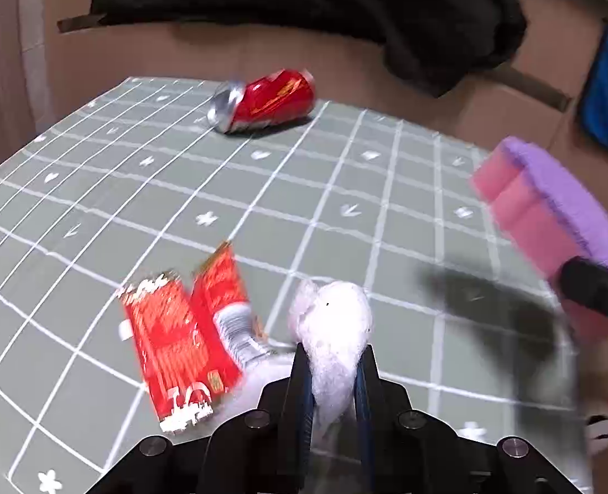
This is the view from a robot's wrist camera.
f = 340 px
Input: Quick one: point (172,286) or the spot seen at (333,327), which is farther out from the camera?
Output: point (172,286)
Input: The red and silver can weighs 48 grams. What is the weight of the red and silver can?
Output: The red and silver can weighs 48 grams.
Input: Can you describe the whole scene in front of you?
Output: A table with a grey-green cloth, patterned with white grid lines and small white shapes, holds a red and silver can near the far edge and crumpled red wrappers closer to my gripper. My black gripper is holding something soft and white, and a pink and purple sponge is held up by something black on the right. Behind the table there is brown cardboard with black fabric over it.
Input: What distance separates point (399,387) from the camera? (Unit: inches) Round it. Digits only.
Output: 4
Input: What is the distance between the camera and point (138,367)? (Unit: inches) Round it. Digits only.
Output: 6
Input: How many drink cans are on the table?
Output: There is one drink can on the table.
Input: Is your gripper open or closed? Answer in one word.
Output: Closed
